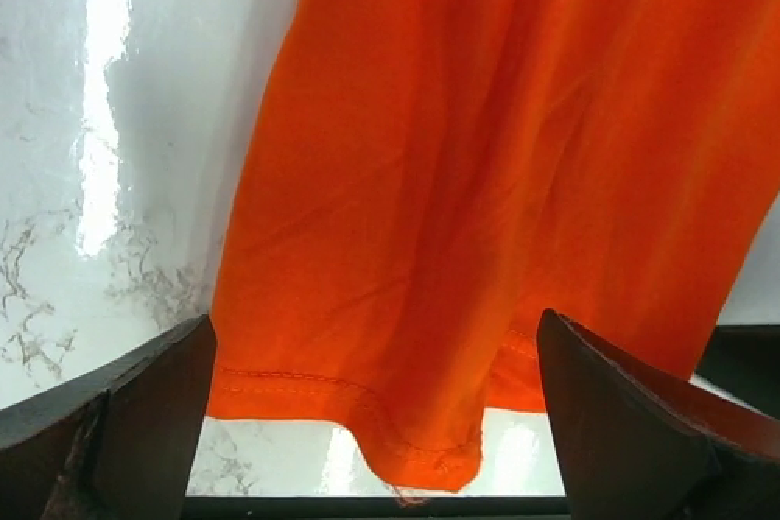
1. Estimate the distance between the fingertips and the orange cloth located at [548, 91]. Measure in m. Just the number.
0.086
